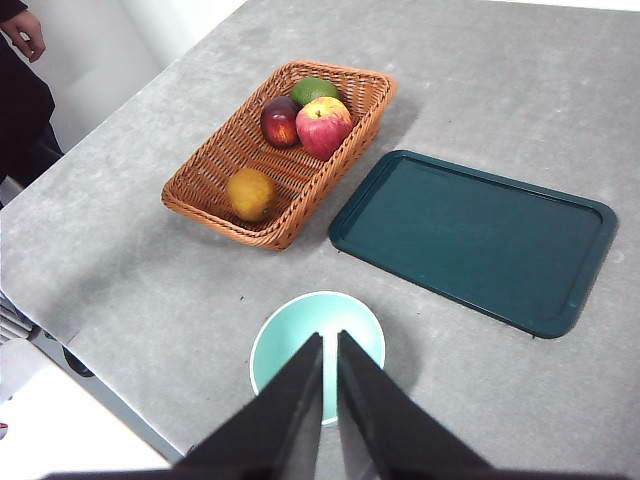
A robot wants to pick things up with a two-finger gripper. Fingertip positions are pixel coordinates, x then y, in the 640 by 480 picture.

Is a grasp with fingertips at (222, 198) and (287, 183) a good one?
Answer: Yes

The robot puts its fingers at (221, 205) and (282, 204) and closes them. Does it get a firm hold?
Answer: Yes

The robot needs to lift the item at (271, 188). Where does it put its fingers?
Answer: [[226, 214], [283, 183]]

